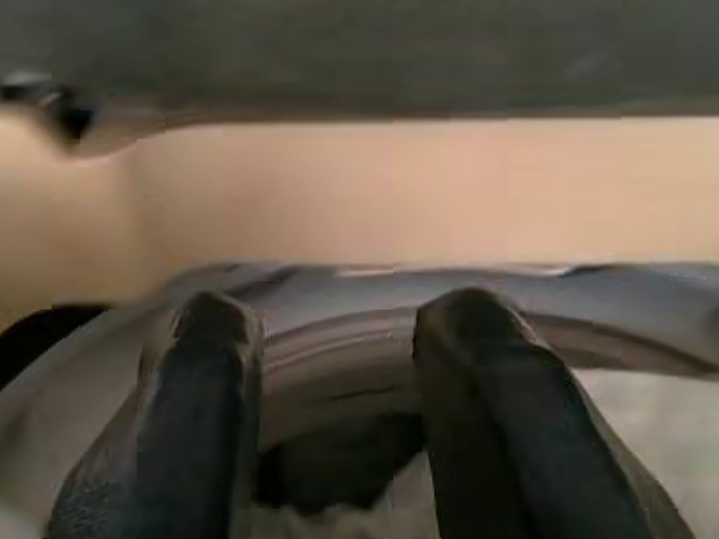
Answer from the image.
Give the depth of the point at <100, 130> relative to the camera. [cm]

25.5 cm

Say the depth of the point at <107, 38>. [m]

0.231 m

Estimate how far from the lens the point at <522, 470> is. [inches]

2.5 in

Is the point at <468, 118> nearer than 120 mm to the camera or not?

no

